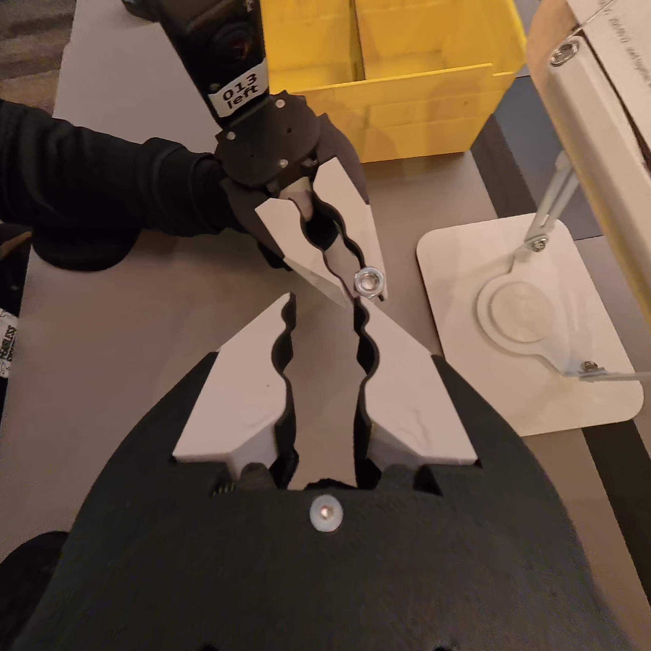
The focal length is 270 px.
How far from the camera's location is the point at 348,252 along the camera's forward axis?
320 millimetres

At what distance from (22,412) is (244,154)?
35.3cm

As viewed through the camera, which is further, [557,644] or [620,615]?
[620,615]

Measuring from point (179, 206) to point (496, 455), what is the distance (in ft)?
1.041

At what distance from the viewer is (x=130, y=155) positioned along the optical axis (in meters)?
0.266

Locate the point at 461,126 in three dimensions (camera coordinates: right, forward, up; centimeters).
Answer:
(15.2, 30.6, 22.2)

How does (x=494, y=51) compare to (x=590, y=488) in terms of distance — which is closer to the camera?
(x=590, y=488)

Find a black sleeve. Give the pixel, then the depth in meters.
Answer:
(88, 183), 0.273 meters

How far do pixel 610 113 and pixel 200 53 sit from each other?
0.191 m

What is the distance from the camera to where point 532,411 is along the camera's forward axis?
25.6 centimetres

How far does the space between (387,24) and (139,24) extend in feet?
1.417

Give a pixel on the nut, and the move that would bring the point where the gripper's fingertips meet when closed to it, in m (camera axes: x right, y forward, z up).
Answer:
(369, 281), offset (0.025, 0.004, 0.010)

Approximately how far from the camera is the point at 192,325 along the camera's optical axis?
0.306m

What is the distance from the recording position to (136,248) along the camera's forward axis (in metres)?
0.339

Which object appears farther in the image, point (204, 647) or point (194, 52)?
point (194, 52)

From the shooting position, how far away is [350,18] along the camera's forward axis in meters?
0.351

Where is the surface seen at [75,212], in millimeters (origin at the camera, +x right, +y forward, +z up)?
(-268, 292, 121)

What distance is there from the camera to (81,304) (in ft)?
1.057

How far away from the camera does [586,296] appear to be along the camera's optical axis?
28.2 centimetres
